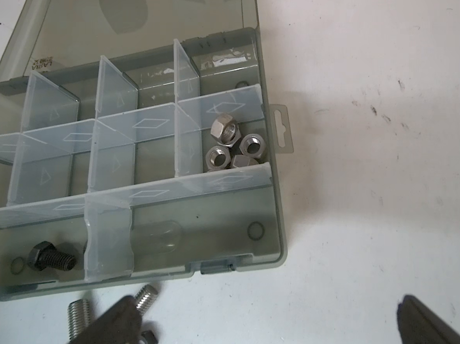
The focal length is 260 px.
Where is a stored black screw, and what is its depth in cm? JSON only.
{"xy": [45, 256], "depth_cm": 24.5}
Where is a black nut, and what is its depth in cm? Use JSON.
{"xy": [149, 341], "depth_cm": 21.7}
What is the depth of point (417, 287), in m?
0.21
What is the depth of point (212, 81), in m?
0.29
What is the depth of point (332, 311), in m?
0.21
